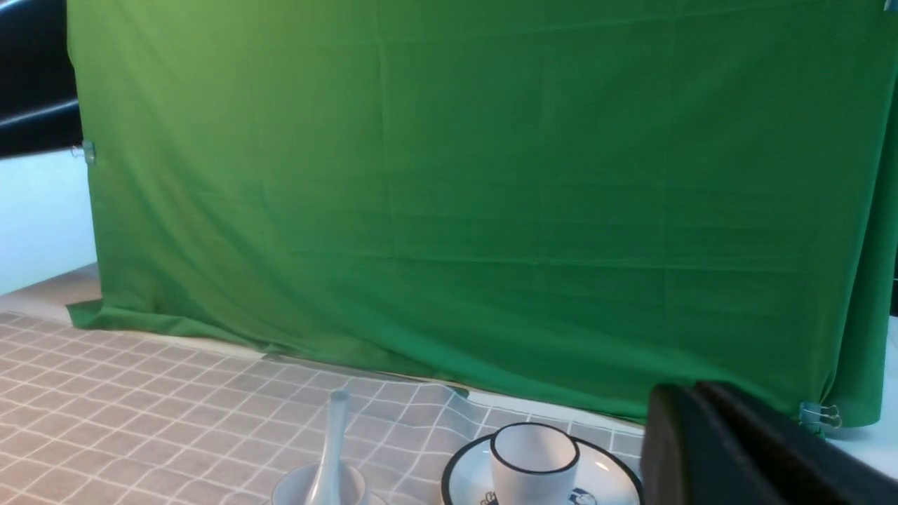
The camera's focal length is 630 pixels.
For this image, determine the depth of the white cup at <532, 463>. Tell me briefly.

Roughly 55.4 cm from the viewpoint.

